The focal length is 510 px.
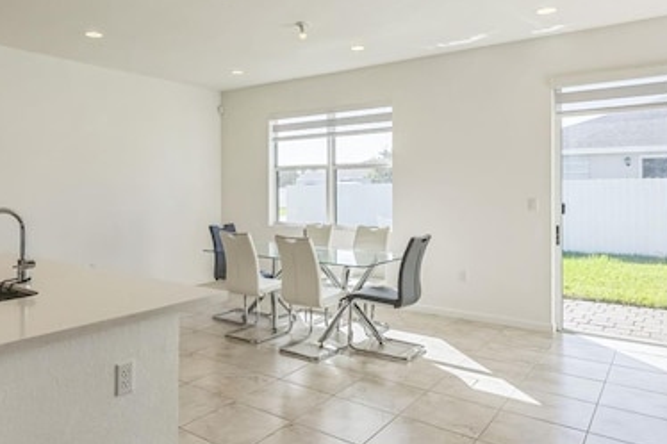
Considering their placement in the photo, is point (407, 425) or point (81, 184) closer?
point (407, 425)

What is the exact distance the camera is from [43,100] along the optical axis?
15.8 feet

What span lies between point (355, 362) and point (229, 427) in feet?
4.60

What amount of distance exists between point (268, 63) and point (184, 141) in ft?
5.84

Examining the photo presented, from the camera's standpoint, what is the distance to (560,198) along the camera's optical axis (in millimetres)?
5021

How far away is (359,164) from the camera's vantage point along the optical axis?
6177 mm

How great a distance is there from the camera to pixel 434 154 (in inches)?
216

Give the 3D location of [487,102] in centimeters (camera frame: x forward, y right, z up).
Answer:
(516, 149, 119)

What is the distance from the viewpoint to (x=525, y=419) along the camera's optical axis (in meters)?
3.19

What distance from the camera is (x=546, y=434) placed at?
3022 millimetres

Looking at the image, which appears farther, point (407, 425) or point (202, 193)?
point (202, 193)

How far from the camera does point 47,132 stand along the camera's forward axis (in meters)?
4.87

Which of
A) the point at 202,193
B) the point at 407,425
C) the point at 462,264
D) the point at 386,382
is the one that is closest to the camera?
the point at 407,425

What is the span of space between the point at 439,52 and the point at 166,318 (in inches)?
169

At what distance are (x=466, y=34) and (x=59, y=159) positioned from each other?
416 centimetres

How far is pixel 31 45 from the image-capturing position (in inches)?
175

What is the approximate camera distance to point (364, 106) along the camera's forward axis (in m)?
5.94

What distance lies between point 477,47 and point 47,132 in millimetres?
4378

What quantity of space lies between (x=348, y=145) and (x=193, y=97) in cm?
221

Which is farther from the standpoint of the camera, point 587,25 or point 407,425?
point 587,25

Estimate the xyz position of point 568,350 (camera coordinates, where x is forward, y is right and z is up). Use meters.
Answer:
(4.51, 1.88, -1.03)

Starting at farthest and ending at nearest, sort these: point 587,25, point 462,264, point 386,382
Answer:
1. point 462,264
2. point 587,25
3. point 386,382

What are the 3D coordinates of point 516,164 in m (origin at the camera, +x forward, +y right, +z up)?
(5.06, 1.70, 0.56)
